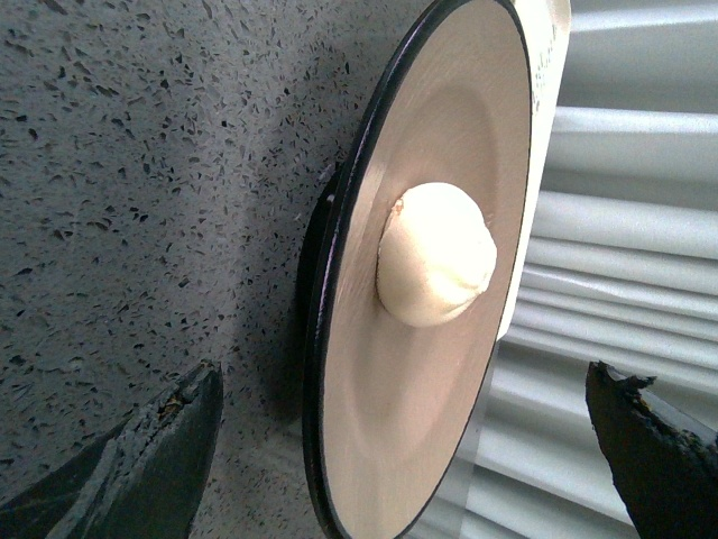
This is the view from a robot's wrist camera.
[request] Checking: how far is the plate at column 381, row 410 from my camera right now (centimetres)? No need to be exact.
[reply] approx. 21 centimetres
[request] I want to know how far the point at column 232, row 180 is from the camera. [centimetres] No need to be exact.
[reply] approx. 13 centimetres
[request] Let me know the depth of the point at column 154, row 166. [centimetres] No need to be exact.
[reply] approx. 11 centimetres
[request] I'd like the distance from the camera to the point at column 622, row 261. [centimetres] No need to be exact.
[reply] approx. 55 centimetres
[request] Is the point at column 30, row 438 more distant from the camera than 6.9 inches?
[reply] no
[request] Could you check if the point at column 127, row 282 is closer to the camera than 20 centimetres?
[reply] yes
